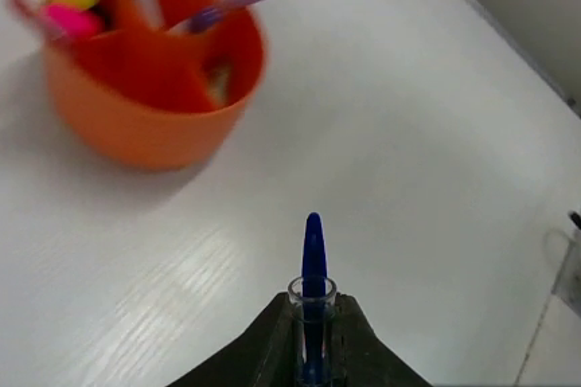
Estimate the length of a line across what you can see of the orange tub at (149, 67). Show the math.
Actual span ~ 13.1 cm
Edge pixels: (73, 46), (263, 71)
Apparent span = sqrt((263 - 73)**2 + (71 - 46)**2) = 192 px
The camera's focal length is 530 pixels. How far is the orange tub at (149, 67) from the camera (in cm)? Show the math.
Distance = focal length * actual span / apparent span = 530 * 13.1 / 192 = 36.2 cm
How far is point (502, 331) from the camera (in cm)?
52.8
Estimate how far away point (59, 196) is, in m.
0.37
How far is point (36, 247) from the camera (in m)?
0.35
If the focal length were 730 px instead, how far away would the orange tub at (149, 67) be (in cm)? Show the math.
Distance = focal length * actual span / apparent span = 730 * 13.1 / 192 = 49.8 cm
